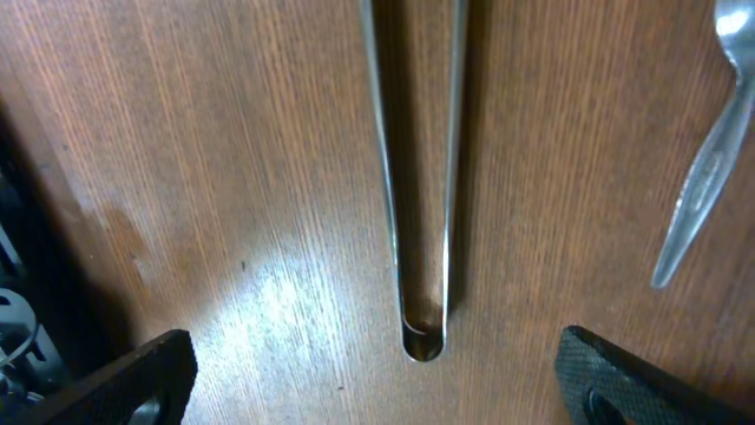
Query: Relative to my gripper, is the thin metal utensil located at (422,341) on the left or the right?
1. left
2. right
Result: 2. right
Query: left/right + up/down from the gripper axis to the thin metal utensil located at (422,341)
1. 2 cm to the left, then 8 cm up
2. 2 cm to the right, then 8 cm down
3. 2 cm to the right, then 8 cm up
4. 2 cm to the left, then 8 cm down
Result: 2. 2 cm to the right, then 8 cm down
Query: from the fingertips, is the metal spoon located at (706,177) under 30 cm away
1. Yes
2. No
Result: 1. Yes
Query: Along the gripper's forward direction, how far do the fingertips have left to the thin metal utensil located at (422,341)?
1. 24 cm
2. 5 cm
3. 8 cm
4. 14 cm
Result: 3. 8 cm
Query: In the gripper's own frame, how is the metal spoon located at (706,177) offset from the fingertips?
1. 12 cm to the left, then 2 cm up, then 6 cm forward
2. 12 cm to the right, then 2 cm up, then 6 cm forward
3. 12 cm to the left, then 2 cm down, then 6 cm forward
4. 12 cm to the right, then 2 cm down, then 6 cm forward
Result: 2. 12 cm to the right, then 2 cm up, then 6 cm forward
